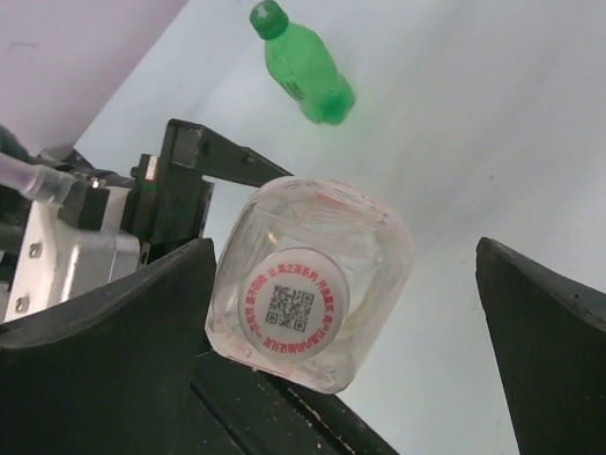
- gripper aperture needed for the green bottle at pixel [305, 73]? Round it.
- Maybe 6cm.
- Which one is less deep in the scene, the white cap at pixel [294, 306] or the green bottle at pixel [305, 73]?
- Pretty sure it's the white cap.
